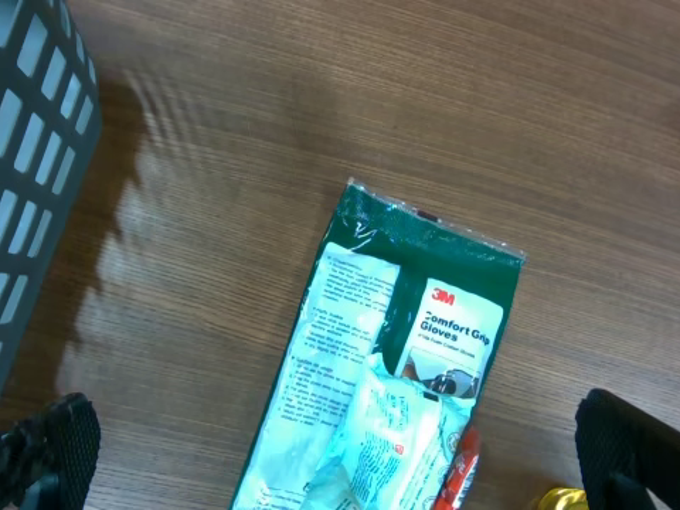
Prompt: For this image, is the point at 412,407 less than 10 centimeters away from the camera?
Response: nope

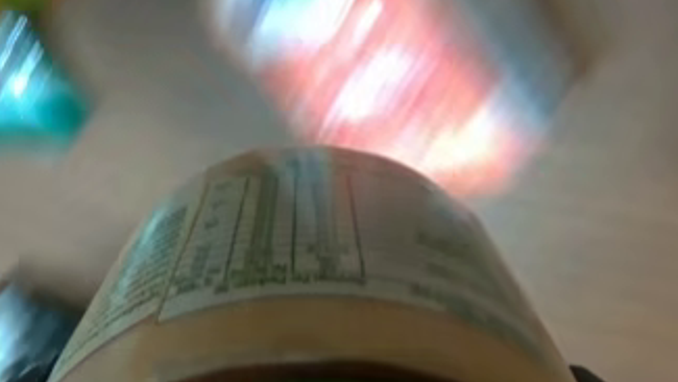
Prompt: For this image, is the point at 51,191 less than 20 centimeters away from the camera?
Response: nope

